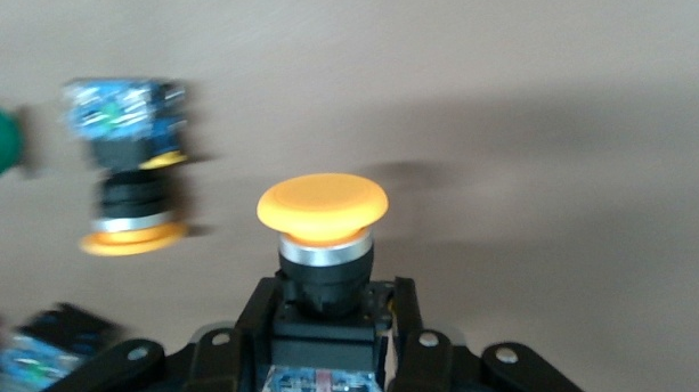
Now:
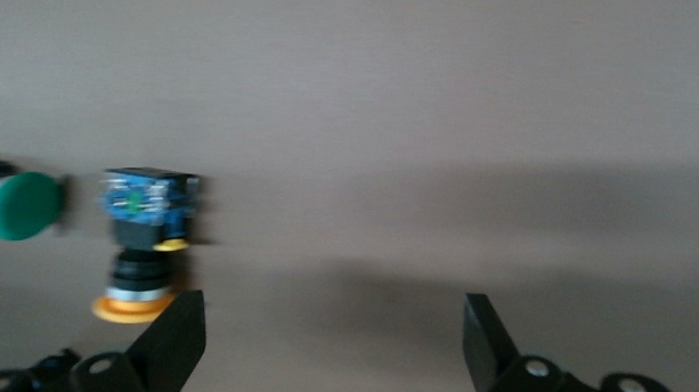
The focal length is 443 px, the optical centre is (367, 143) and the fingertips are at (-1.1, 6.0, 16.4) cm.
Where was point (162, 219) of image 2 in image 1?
[149, 130]
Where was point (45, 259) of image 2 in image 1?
[13, 207]
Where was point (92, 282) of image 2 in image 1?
[76, 220]
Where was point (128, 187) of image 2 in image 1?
[100, 98]
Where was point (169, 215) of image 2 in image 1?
[156, 126]
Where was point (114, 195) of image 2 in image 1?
[84, 111]
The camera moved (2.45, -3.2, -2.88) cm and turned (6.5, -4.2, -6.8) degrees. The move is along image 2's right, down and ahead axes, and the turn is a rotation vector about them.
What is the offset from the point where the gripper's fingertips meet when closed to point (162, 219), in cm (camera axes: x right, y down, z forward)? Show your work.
Match in image 1: (149, 130)
Lens distortion: small
Without the rotation = (149, 130) rotated by (-6.5, 4.2, 6.8) degrees = (188, 157)
Parallax in y = 157 - 219 = -62 px
Pixels from centre = 157 - 143 = 14 px
Depth = (focal length * move down - pixels from centre * move ahead) / parallax = (443 * (-3.2) - 14 * (-2.88)) / (-62) = (-1417.6 - (-40.32)) / (-62) = -1377.28 / (-62) = 22.2 cm
Right of the camera = (x - centre x) * depth / focal length = (162 - 367) * 22.2 / 443 = -10.3 cm
Down from the camera = (y - centre y) * depth / focal length = (219 - 143) * 22.2 / 443 = 3.8 cm
From the fingertips = (right, down, depth) - fingertips = (-10.3, 3.8, 22.2) - (-1.1, 6.0, 16.4) = (-9.2, -2.2, 5.8) cm
Would the fingertips close on that exact spot? no
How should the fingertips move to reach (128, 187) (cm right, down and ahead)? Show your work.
Match in image 1: (100, 98)
Lens distortion: small
Without the rotation = (100, 98) rotated by (-6.5, 4.2, 6.8) degrees = (148, 121)
Parallax in y = 121 - 187 = -66 px
Pixels from centre = 121 - 143 = -22 px
Depth = (focal length * move down - pixels from centre * move ahead) / parallax = (443 * (-3.2) - (-22) * (-2.88)) / (-66) = (-1417.6 - 63.36) / (-66) = -1480.96 / (-66) = 22.4 cm
Right of the camera = (x - centre x) * depth / focal length = (128 - 367) * 22.4 / 443 = -12.1 cm
Down from the camera = (y - centre y) * depth / focal length = (187 - 143) * 22.4 / 443 = 2.2 cm
From the fingertips = (right, down, depth) - fingertips = (-12.1, 2.2, 22.4) - (-1.1, 6.0, 16.4) = (-11.0, -3.8, 6.0) cm
Would the fingertips close on that exact spot? no
